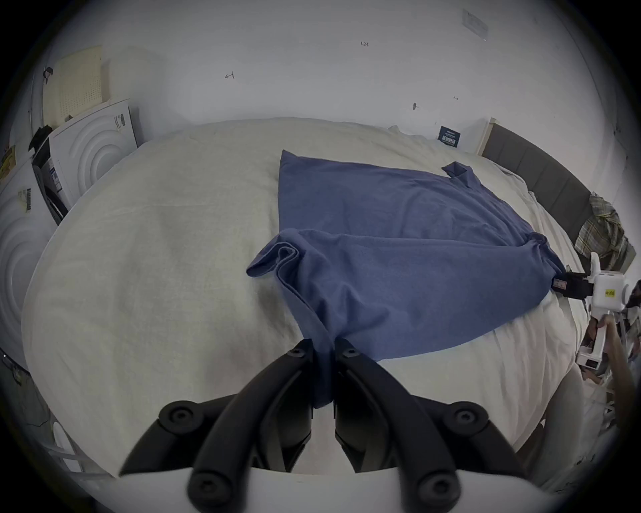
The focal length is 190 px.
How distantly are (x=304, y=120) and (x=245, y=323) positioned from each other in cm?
82.9

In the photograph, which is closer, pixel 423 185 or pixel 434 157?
pixel 423 185

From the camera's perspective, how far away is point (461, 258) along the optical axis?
0.192 metres

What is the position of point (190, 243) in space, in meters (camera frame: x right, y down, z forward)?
(-0.150, -0.015, 0.186)

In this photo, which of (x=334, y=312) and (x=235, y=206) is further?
(x=235, y=206)

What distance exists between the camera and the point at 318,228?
213 mm

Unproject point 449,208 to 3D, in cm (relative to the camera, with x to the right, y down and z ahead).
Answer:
(21.3, -8.0, 26.2)

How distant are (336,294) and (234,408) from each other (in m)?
0.111

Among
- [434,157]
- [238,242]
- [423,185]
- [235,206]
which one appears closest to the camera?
[238,242]

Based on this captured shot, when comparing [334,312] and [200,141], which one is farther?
[200,141]

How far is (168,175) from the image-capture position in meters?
0.291

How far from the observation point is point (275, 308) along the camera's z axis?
154 millimetres

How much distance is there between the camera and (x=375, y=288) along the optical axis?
0.163m

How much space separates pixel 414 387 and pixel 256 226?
9.03 inches

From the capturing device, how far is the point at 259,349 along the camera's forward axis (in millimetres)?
131

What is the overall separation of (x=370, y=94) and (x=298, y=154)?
78.1 centimetres

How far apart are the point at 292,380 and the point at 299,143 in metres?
0.474

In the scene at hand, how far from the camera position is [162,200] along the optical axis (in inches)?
9.26

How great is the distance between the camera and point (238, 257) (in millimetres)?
182

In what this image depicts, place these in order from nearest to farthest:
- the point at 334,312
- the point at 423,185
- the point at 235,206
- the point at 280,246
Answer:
the point at 334,312 < the point at 280,246 < the point at 235,206 < the point at 423,185

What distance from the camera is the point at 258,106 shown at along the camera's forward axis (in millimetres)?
726

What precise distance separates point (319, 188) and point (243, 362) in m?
0.238

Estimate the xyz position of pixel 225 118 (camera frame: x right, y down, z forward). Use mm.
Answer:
(-498, -721, 737)
